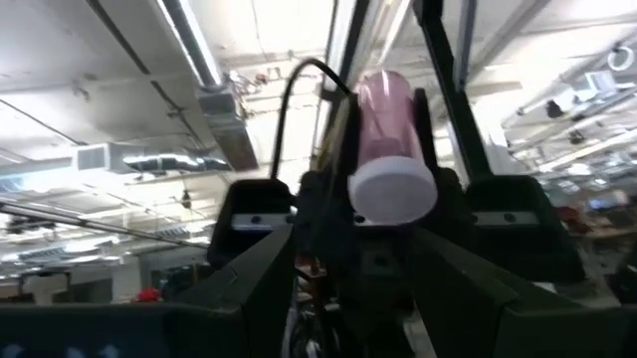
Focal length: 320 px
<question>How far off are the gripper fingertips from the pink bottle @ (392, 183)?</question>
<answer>2.6 centimeters.</answer>
